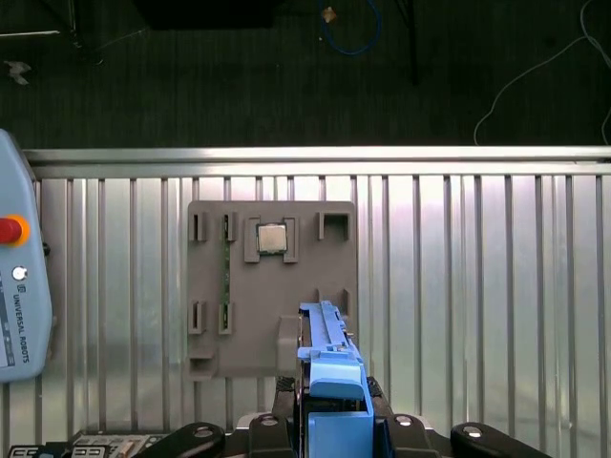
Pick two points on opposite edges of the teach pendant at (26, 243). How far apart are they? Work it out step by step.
Real size ≈ 25.5 cm
Endpoints: (26, 160), (26, 379)
Apparent size = 379 - 160 = 219 px
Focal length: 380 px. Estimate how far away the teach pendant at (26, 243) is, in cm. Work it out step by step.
Distance from the camera = focal length × real size / apparent size = 380 × 25.5 / 219 = 44.2 cm
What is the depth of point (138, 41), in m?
1.286
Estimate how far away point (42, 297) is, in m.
0.429
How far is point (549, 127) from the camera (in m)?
1.330
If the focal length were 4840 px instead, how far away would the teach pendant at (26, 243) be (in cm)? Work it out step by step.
Distance from the camera = focal length × real size / apparent size = 4840 × 25.5 / 219 = 563.6 cm
